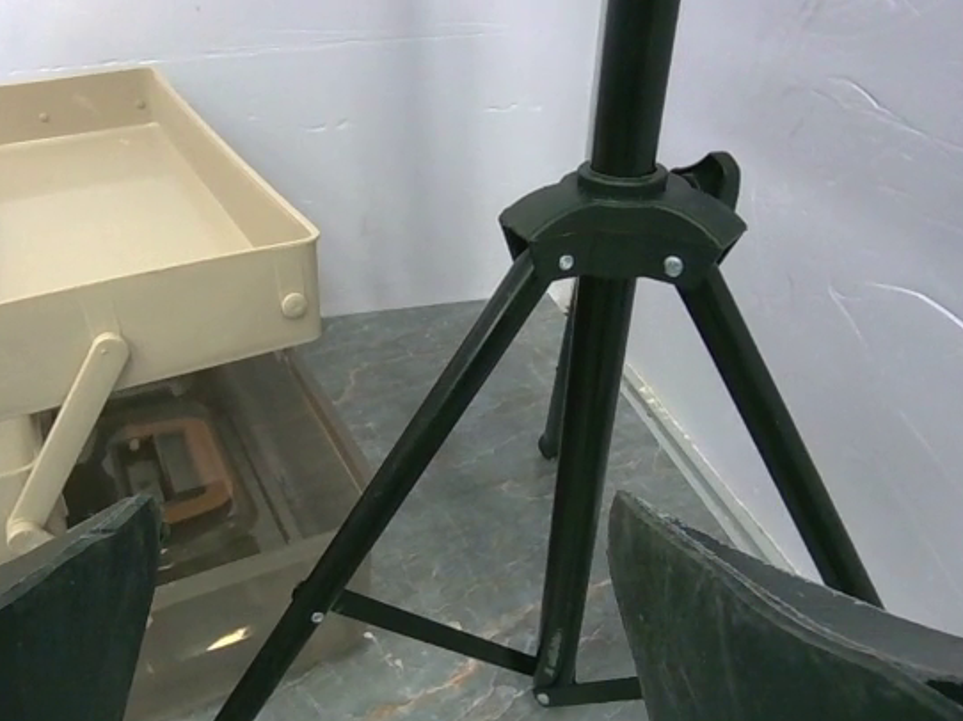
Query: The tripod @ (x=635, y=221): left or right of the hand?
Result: right
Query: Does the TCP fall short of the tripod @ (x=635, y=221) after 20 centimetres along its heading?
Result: no
